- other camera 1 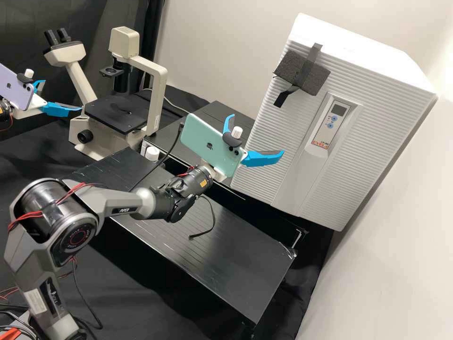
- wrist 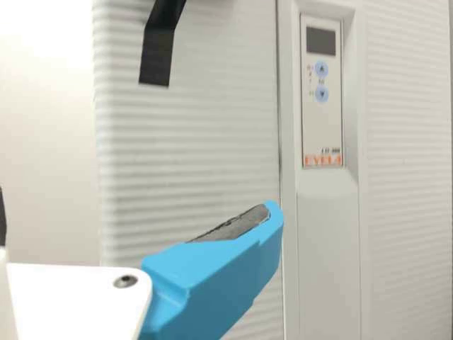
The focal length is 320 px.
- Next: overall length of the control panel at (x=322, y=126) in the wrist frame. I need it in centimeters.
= 11.1
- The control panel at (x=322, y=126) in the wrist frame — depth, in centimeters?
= 24.0
